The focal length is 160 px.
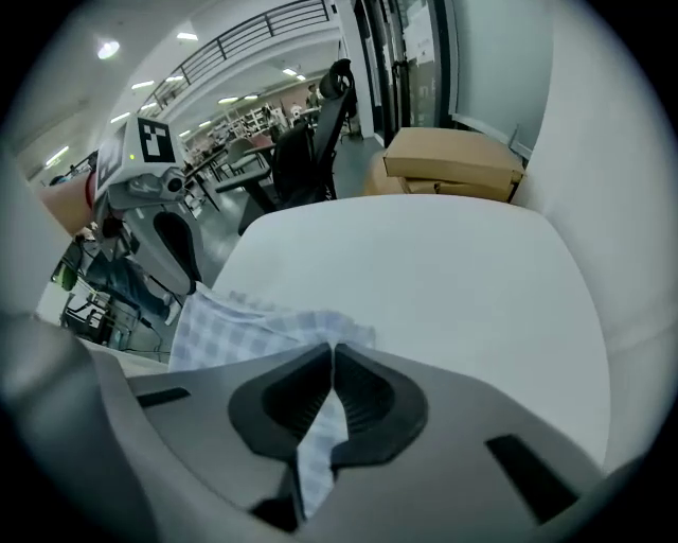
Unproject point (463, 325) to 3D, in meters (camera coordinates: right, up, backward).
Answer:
(0.122, -0.055, -0.123)

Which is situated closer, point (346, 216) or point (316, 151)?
point (346, 216)

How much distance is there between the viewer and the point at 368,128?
2.59 m

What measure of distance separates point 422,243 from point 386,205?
0.306 feet

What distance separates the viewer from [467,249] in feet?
0.55

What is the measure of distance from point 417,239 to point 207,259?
2.20 meters

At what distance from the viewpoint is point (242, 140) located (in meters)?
1.70

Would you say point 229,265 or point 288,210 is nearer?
point 229,265

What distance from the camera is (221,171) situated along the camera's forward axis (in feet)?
9.34

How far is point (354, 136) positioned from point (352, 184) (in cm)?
216.0

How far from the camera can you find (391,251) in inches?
7.39

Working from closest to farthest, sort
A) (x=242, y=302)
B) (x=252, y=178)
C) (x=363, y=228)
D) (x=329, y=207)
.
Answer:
(x=242, y=302)
(x=363, y=228)
(x=329, y=207)
(x=252, y=178)

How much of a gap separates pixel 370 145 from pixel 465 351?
331.2 cm

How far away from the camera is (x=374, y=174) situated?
0.50 meters

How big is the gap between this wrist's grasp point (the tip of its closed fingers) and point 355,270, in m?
0.10

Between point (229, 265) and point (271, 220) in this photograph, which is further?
point (271, 220)

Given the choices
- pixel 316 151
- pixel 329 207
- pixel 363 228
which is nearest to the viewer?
pixel 363 228

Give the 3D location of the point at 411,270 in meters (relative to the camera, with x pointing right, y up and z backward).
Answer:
(0.085, -0.004, -0.168)

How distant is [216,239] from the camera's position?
1.84 meters

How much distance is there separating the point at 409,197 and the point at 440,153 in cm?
13.4

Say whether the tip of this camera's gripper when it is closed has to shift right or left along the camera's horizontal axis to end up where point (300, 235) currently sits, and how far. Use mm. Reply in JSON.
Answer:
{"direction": "left", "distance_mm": 45}

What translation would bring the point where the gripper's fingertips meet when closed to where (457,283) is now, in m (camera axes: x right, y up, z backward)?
(0.138, 0.035, -0.040)

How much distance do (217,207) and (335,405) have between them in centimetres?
319.4

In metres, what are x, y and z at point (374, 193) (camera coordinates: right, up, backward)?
(0.130, 0.240, -0.487)

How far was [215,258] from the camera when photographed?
1.62 metres

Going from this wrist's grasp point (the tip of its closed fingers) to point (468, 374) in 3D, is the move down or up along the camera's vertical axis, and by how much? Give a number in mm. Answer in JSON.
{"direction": "down", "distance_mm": 39}

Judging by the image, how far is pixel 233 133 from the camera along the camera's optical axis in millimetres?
3072
